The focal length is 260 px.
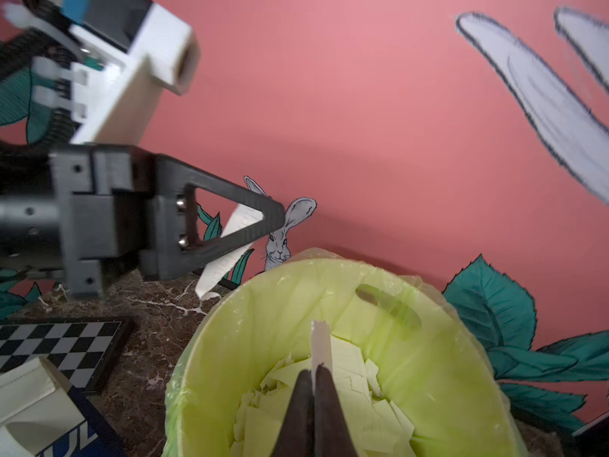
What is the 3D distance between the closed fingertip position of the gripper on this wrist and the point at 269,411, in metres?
0.31

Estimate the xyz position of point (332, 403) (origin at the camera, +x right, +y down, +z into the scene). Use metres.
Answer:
(0.008, 0.047, 0.073)

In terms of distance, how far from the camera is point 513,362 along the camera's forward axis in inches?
18.13

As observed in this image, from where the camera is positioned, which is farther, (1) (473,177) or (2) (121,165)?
(1) (473,177)

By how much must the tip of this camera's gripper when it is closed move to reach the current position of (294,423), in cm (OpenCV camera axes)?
(-0.5, -0.5, -2.7)

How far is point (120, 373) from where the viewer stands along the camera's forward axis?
1.612ft

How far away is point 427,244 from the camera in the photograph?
442 mm

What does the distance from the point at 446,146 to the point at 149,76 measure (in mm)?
369

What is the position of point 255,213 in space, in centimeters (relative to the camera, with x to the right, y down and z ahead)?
(-3.3, -0.9, 17.4)

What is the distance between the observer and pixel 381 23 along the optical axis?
34.2 cm

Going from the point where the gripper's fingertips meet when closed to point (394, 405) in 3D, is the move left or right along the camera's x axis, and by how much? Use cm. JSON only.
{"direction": "right", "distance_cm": 12.4}

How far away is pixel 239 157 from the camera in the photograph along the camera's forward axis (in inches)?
20.74

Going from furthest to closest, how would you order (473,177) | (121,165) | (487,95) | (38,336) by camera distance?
(38,336)
(473,177)
(487,95)
(121,165)

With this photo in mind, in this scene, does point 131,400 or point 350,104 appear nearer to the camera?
point 350,104

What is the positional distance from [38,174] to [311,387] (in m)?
0.17

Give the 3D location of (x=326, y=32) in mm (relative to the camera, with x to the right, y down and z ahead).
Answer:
(33, -261, 372)

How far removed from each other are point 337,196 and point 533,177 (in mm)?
283

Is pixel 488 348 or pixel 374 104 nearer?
pixel 374 104

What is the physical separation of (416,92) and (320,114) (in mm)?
146

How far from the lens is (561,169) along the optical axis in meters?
0.32

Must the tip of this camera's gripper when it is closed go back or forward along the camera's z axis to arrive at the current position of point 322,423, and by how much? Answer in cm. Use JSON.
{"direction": "back", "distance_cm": 2.8}

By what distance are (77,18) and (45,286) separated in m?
0.81

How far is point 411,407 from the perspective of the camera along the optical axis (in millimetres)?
320

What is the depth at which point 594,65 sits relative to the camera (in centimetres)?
27.6

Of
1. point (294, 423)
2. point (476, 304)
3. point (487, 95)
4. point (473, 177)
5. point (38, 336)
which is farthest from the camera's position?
point (38, 336)

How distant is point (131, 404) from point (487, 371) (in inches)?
21.54

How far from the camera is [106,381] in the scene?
47.6cm
